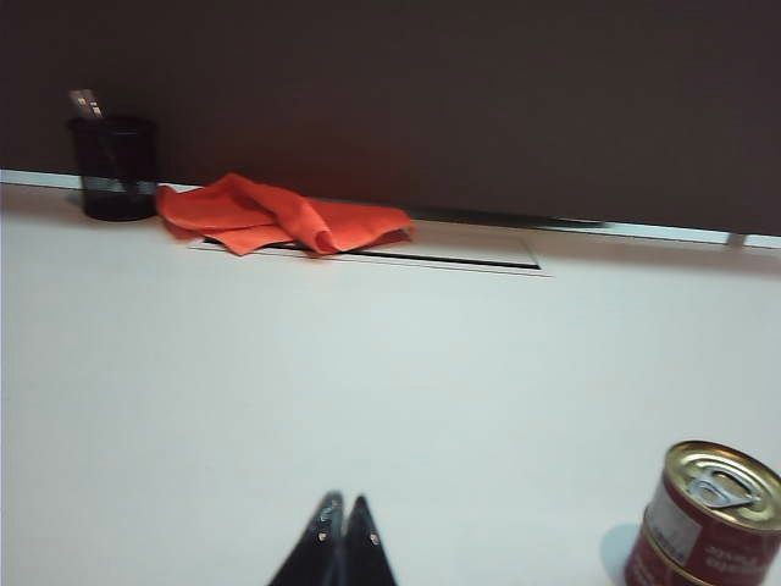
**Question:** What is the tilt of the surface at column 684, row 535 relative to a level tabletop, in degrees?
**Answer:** 90°

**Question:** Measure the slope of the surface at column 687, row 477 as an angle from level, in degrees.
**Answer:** 2°

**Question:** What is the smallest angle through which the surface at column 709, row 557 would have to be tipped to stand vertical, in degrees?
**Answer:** 1°

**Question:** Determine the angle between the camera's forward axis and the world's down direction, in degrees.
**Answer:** 63°

